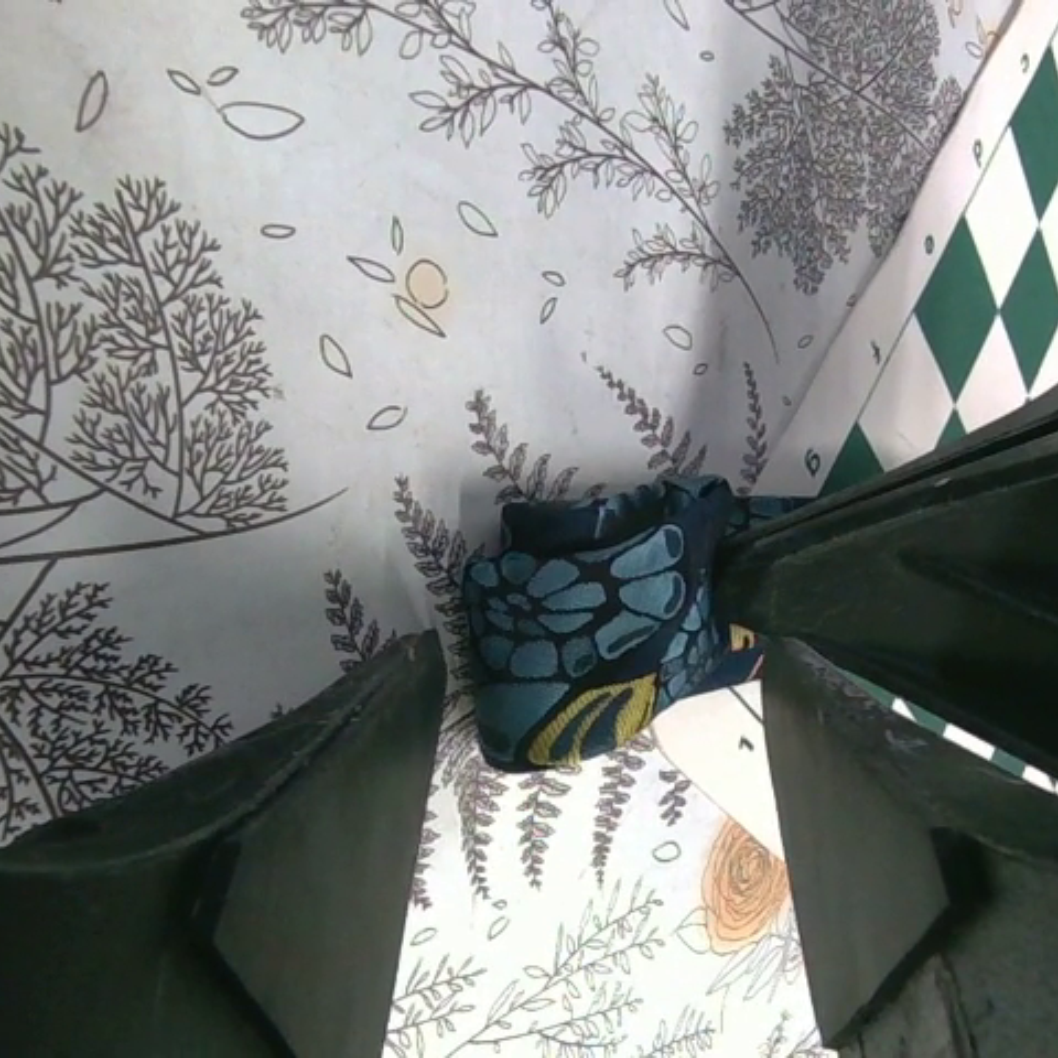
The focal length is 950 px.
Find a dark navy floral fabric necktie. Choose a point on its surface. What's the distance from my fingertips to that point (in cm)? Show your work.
Where the fingertips would meet: pixel (589, 658), depth ≈ 14.9 cm
Dark navy floral fabric necktie: pixel (602, 640), depth ≈ 15.0 cm
Ahead = object depth - fingertip depth = 15.0 - 14.9 = 0.1 cm
Right of the fingertips ≈ 0.2 cm
Down from the fingertips ≈ -0.3 cm
Distance = √(ahead² + right² + down²) = √(0.1² + 0.2² + (-0.3)²) = 0.4 cm
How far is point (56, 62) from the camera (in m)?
0.107
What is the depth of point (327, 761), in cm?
9.5
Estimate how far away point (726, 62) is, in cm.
18.5
